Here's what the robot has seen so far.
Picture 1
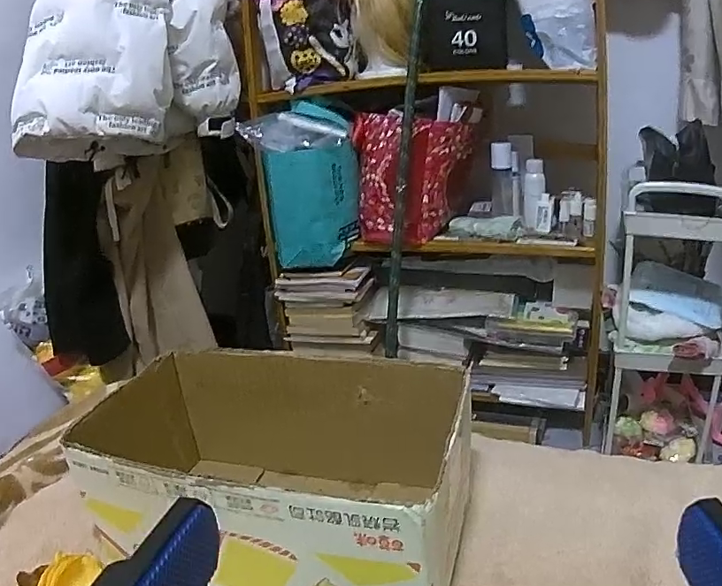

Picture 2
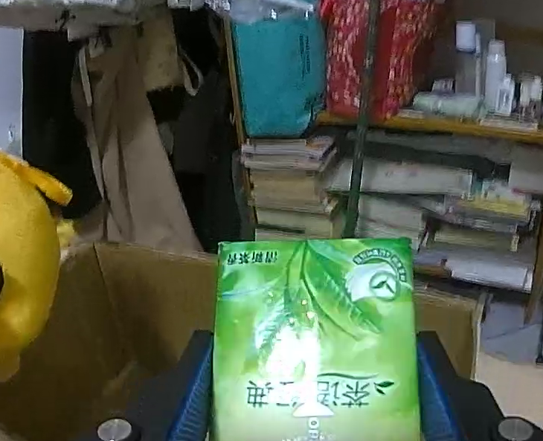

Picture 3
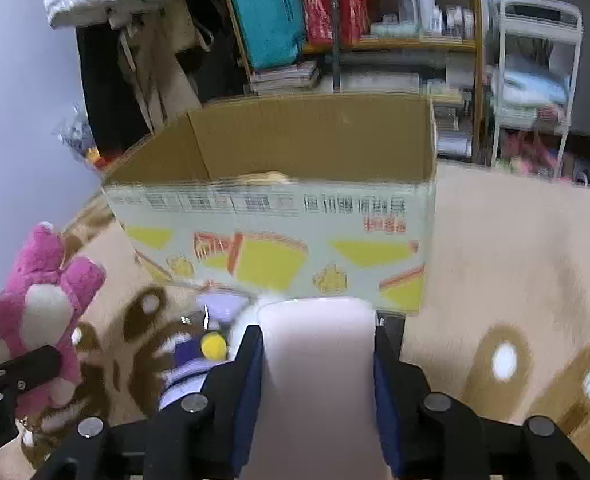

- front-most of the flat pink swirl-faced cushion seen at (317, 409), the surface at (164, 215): The flat pink swirl-faced cushion seen at (317, 409)
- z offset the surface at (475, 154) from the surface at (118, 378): 0.668 meters
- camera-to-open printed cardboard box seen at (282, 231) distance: 0.221 meters
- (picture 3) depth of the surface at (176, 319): 0.286 meters
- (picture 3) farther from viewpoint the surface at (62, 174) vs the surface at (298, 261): The surface at (62, 174)
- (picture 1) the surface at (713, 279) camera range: 0.933 meters
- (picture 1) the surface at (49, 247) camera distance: 1.049 meters
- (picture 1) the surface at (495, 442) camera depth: 0.454 meters
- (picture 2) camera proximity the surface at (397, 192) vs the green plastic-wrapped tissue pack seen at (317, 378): The green plastic-wrapped tissue pack seen at (317, 378)
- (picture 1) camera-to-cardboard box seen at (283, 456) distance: 0.428 meters
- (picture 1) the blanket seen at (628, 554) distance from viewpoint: 0.305 meters
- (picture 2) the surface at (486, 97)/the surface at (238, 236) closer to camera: The surface at (486, 97)
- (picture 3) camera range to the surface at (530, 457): 0.051 meters
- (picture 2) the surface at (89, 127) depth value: 0.991 meters
